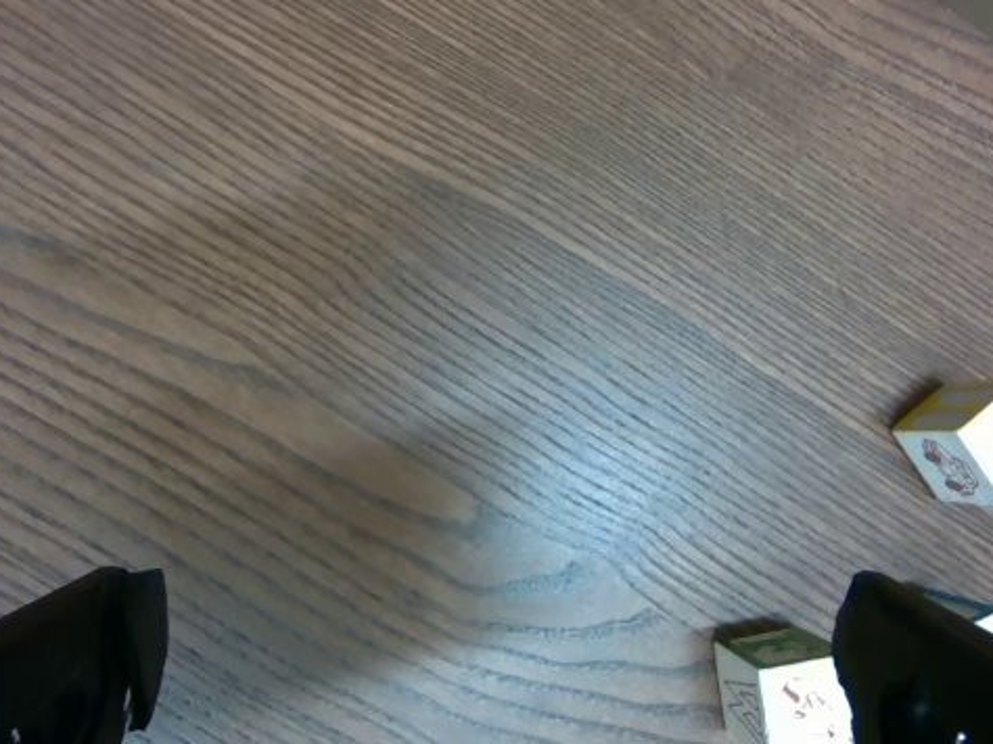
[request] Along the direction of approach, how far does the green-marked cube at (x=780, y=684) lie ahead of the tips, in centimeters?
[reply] The green-marked cube at (x=780, y=684): 6.6 centimeters.
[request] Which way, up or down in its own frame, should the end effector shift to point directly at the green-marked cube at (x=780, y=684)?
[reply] The gripper should go down.
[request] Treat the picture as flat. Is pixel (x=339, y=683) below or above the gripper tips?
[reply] Pixel (x=339, y=683) appears below the gripper tips in the picture.
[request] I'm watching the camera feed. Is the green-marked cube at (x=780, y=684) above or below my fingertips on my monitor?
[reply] In the photo, the green-marked cube at (x=780, y=684) is below the fingertips.
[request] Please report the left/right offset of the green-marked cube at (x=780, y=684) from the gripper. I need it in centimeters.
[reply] Best guess: 9.0 centimeters to the right.
